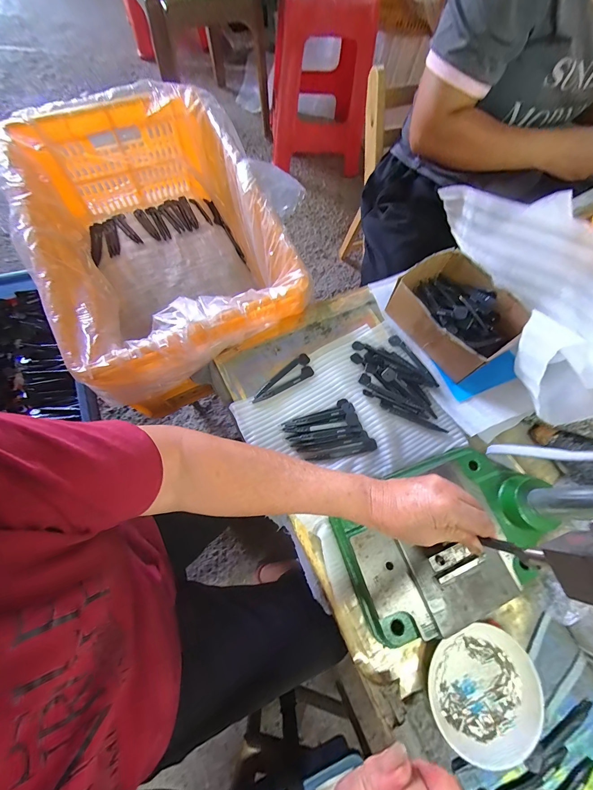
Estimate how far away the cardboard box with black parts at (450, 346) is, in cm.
45.9
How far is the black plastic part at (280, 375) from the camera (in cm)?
44.4
